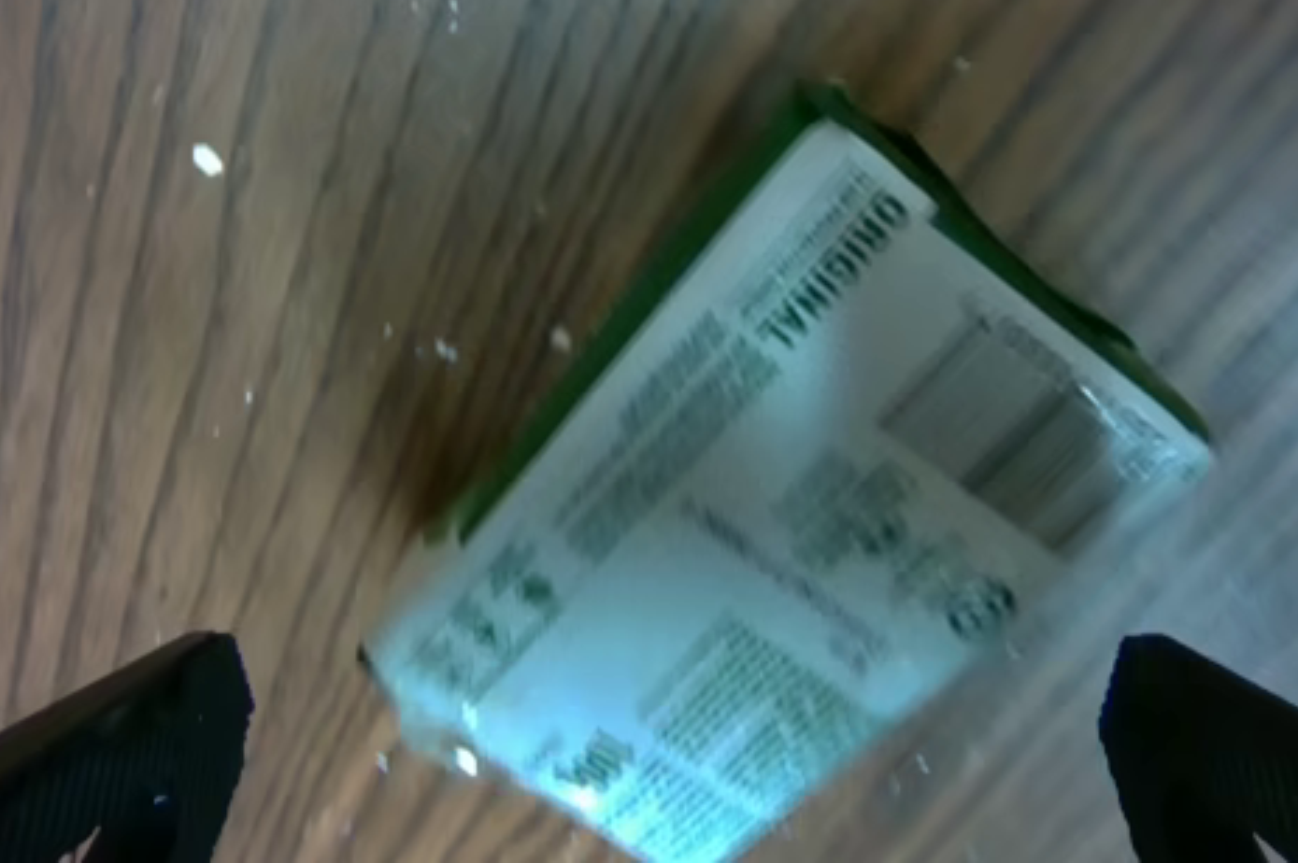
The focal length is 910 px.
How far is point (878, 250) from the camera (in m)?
0.083
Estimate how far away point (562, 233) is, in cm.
11.6
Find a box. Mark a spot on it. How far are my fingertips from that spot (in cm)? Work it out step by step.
Where the fingertips would meet: pixel (660, 689), depth ≈ 9.5 cm
Box: pixel (848, 430), depth ≈ 9.0 cm
Ahead = object depth − fingertip depth = 9.0 − 9.5 = -0.5 cm
Right of the fingertips ≈ 1.8 cm
Down from the fingertips ≈ -2.7 cm
Total distance = √(ahead² + right² + down²) = √((-0.5)² + 1.8² + (-2.7)²) = 3.3 cm
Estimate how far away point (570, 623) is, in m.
0.103
